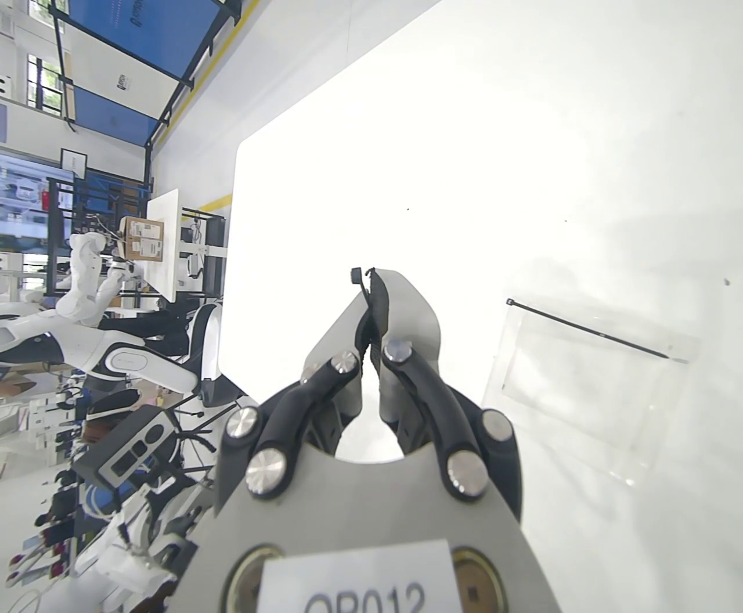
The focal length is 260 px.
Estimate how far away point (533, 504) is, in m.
0.218
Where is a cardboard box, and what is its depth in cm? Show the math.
Location: (140, 241)
Opposite edges: (140, 260), (141, 218)
Apparent size = √((141 − 140)² + (260 − 218)²) = 42 px
Physical size ≈ 23.0 cm
Distance = focal length × physical size / apparent size = 260 × 23.0 / 42 = 142.4 cm
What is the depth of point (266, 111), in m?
1.886
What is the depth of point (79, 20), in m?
2.395
